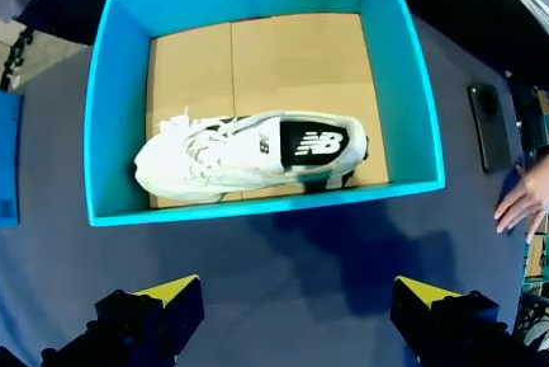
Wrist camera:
Input: From this camera angle, which side of the white sneaker located at (199,160) should you avoid searching to find the dark phone located at (490,122): left or right? Format: JSON
Output: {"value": "left"}
Input: To nest the white sneaker located at (199,160) onto the dark phone located at (490,122), which horizontal direction must the white sneaker located at (199,160) move as the camera sees it: right or left? Format: JSON
Output: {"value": "right"}
